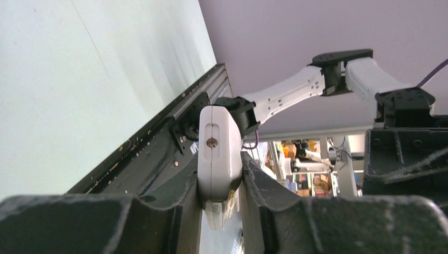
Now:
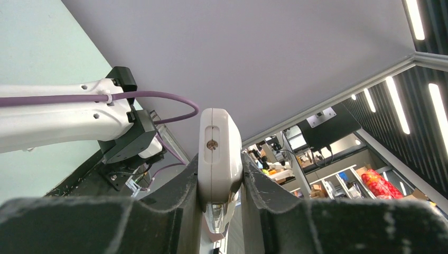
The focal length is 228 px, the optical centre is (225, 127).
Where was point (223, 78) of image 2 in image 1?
[321, 53]
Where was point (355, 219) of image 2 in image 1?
on the gripper
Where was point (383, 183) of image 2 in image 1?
hidden
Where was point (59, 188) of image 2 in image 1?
[131, 139]
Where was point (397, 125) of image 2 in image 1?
hidden
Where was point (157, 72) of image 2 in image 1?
[246, 21]
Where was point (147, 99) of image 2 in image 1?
[221, 50]
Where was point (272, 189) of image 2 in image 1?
on the gripper
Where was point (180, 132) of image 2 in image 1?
hidden
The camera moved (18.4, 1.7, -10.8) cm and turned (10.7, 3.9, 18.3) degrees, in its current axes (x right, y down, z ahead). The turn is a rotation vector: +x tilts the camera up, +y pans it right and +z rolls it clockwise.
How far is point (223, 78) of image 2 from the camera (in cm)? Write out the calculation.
Same point in image 1: (321, 53)
Lens distortion: small
With the camera's turn undone = (321, 53) rotated by (-10.7, -3.9, -18.3) degrees = (280, 77)
Parallax in x = 280 - 223 = 57 px
Pixels from centre = 280 - 225 = 55 px
Depth = (focal length * move right - pixels from centre * move ahead) / parallax = (228 * 18.4 - 55 * (-10.8)) / 57 = (4195.2 - (-594)) / 57 = 4789.2 / 57 = 84.0 cm
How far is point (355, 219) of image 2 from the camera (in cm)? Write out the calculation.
Same point in image 1: it moves with the camera, so can't triangulate
Depth ~ 3.2 cm
